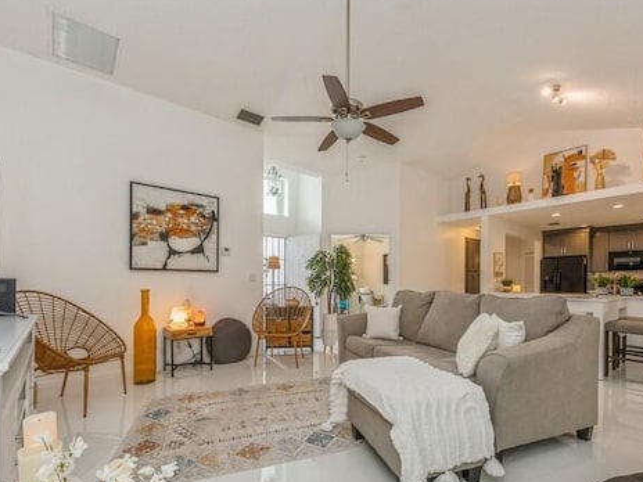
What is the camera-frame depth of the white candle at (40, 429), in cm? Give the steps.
Opposite edges: (40, 412), (40, 446)
True size across the line of sight ~ 10.5 cm
Size in pixels = 446 - 412 = 34 px
Focal length ~ 390 px
Distance = focal length * true size / size in pixels = 390 * 10.5 / 34 = 120.4 cm
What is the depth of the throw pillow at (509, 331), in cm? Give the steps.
Opposite edges: (500, 317), (500, 349)
True size across the line of sight ~ 20.2 cm
Size in pixels = 349 - 317 = 32 px
Distance = focal length * true size / size in pixels = 390 * 20.2 / 32 = 246.2 cm
